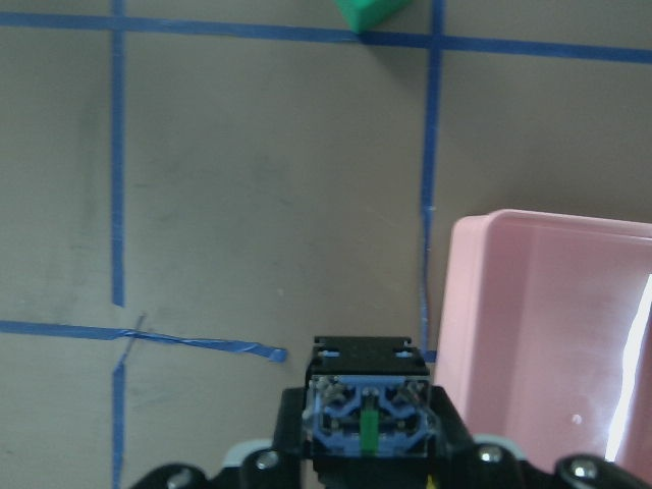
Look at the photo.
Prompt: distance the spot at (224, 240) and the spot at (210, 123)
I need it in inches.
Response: 3.5 inches.

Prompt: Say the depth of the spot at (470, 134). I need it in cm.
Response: 35.0 centimetres.

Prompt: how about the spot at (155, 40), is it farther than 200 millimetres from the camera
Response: Yes.

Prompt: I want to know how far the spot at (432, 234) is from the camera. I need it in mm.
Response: 359 millimetres.

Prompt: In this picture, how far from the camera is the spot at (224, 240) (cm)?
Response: 36.4 centimetres.

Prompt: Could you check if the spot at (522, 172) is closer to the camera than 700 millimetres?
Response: Yes.

